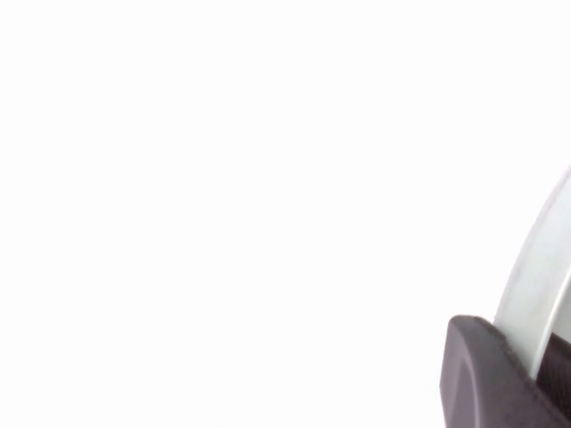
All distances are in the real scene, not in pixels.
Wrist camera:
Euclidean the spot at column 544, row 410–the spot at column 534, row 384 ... 8mm
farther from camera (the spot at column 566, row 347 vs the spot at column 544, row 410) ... the spot at column 566, row 347
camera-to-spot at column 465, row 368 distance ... 97mm
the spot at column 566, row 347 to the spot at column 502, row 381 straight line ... 20mm
